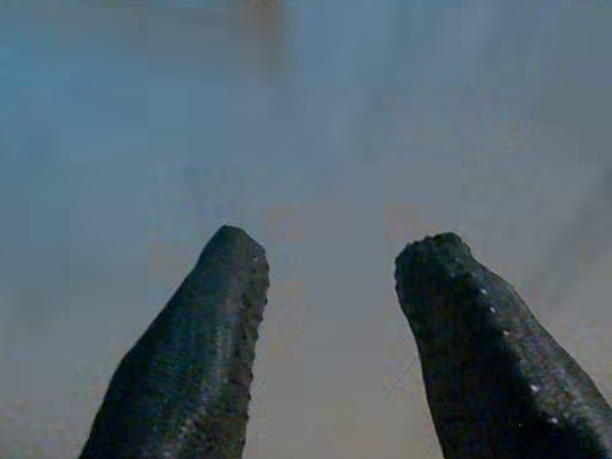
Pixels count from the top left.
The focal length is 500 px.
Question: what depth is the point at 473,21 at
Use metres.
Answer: 0.194 m

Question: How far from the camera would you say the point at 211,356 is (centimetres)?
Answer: 6.6 cm

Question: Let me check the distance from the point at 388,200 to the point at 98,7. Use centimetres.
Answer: 15.5 cm

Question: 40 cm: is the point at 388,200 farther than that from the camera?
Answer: no

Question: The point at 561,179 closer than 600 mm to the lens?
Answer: yes

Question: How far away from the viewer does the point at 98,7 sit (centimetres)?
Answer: 18.2 cm

